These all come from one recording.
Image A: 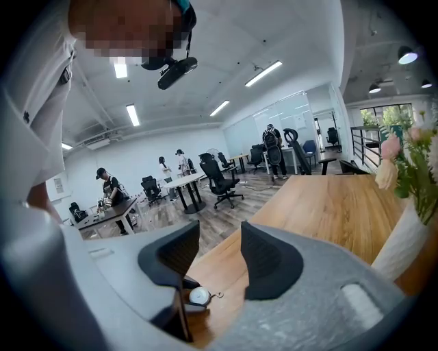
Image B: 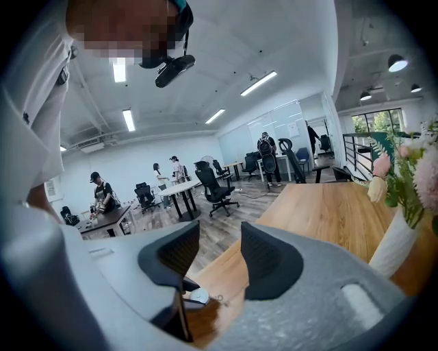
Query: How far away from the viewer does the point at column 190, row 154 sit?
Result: 16.1 feet.
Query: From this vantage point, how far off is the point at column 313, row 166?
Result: 8.7 feet.
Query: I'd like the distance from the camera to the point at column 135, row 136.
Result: 11.2 feet.
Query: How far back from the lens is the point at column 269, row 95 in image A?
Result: 9.9 feet.
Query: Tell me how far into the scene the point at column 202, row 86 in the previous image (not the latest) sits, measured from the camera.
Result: 10.4 feet.
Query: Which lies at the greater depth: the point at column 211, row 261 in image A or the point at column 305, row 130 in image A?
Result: The point at column 305, row 130 in image A.
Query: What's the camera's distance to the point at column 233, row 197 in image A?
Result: 7.8 feet.
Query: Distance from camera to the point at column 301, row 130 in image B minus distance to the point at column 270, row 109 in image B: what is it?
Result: -1.9 feet.
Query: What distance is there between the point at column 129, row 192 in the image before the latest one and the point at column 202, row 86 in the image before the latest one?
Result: 16.3 feet.
